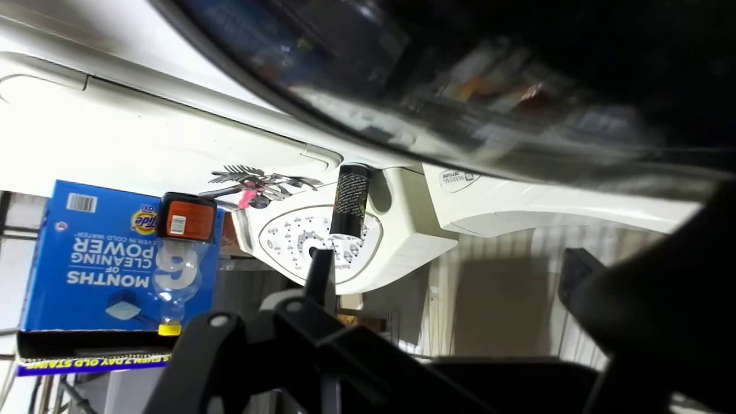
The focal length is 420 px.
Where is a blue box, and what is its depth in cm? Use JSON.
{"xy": [90, 295], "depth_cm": 70.6}
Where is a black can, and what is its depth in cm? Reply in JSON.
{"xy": [353, 181], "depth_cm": 52.4}
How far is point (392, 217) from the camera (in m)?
0.548
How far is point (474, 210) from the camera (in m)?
0.445
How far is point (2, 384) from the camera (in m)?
1.665
